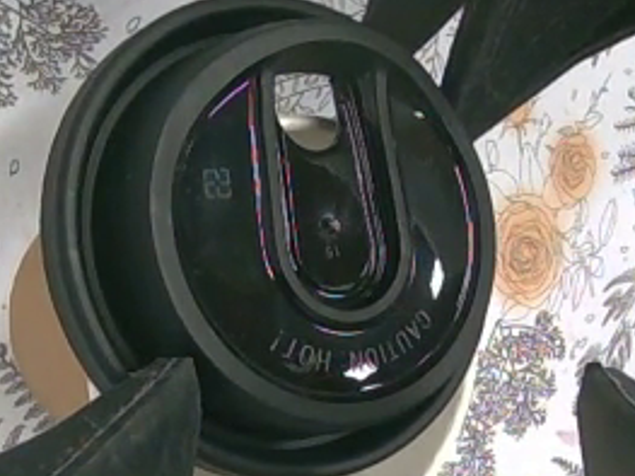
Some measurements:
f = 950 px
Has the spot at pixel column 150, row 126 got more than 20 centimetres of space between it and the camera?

Nope

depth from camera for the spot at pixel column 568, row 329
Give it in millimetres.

The depth is 364 millimetres.

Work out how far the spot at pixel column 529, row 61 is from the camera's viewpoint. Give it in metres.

0.18 metres.

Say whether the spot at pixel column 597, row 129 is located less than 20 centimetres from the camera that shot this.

Nope

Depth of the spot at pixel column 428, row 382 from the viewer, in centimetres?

Roughly 17 centimetres.

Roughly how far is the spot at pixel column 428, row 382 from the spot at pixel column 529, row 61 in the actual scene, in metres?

About 0.06 metres, straight-line.

